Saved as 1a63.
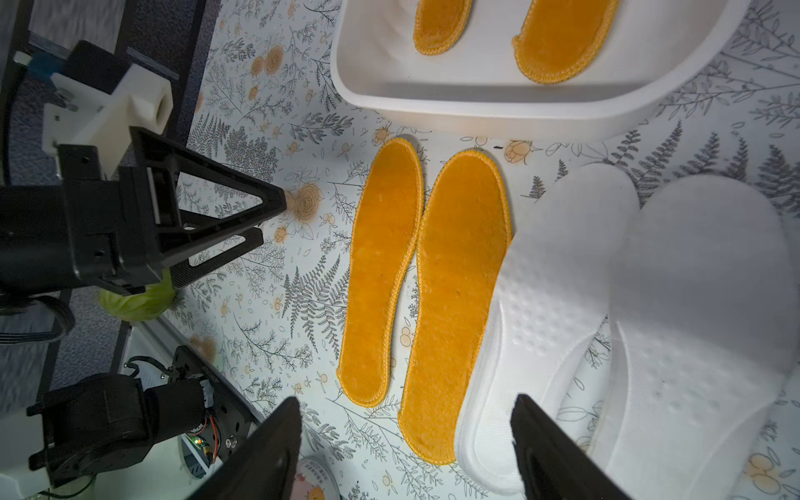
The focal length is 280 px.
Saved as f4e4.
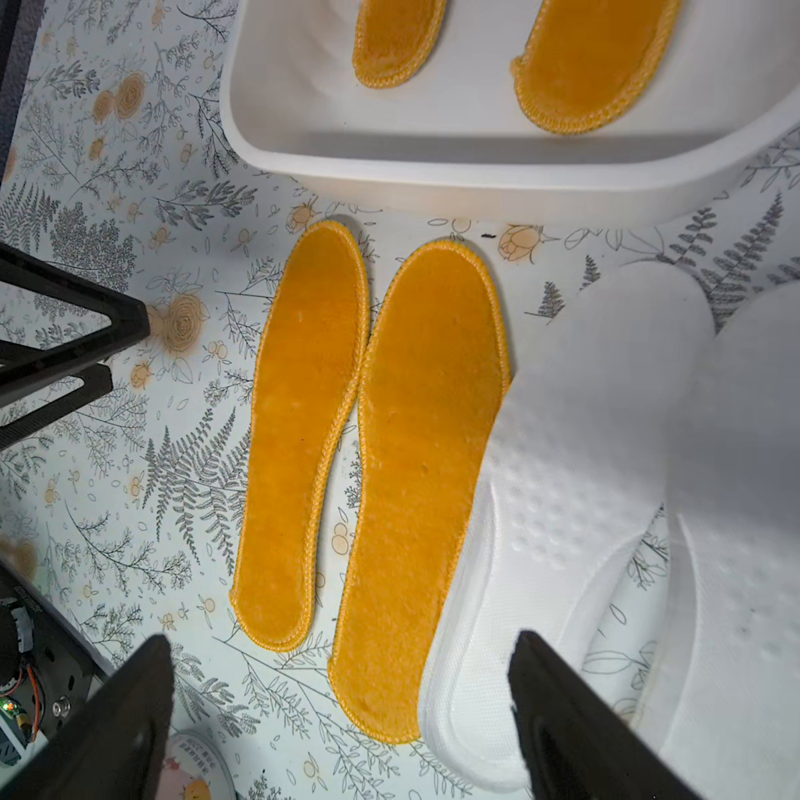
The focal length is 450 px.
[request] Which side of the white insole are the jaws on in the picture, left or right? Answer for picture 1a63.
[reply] left
